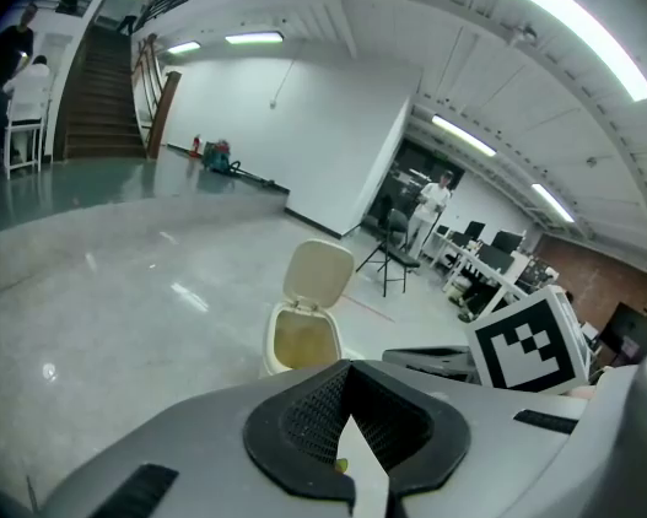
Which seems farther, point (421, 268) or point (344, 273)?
point (421, 268)

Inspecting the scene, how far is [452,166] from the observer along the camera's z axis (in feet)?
11.866

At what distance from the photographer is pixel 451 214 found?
3.955 m

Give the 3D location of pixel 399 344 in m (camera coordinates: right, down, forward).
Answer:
(0.520, 0.594, 1.141)

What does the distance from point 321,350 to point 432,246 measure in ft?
15.019

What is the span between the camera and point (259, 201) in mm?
2253

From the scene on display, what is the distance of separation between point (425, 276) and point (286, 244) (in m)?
2.366

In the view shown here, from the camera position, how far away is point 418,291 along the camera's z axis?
7.072 feet

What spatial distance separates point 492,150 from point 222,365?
3.899 meters

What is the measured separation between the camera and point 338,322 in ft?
3.760

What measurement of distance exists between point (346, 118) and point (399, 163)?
95.61 inches

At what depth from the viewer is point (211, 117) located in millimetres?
2877

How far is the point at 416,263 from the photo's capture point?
5.518 ft

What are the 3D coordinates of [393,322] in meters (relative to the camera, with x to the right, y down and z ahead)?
(0.550, 0.503, 1.355)

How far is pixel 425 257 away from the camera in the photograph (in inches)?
168.87

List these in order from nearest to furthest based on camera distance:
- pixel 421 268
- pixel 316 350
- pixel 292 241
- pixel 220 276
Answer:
1. pixel 316 350
2. pixel 220 276
3. pixel 292 241
4. pixel 421 268

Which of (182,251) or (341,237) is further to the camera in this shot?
(341,237)

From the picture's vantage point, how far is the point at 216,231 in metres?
1.595

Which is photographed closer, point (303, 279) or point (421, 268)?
point (303, 279)

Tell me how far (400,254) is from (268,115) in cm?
292.9

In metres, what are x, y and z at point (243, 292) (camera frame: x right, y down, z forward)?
(-0.480, 0.197, 1.073)

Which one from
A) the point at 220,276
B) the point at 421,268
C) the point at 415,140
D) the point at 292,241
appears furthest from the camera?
the point at 415,140

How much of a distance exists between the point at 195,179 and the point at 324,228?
1.788 m
